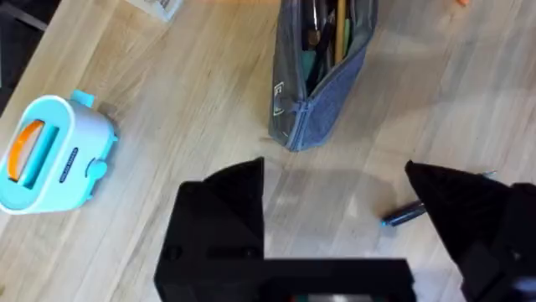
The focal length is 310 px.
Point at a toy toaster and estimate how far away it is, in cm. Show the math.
Pixel: (64, 138)
Edges: (31, 212), (87, 94)
Apparent size = sqrt((87 - 31)^2 + (212 - 94)^2) = 131 px
Actual size ≈ 14.4 cm
Depth = focal length * actual size / apparent size = 310 * 14.4 / 131 = 34.1 cm
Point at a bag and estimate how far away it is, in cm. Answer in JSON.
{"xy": [306, 111], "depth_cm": 31.5}
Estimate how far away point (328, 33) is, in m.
0.374
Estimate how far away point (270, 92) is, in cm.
41.0
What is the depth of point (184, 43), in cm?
43.1
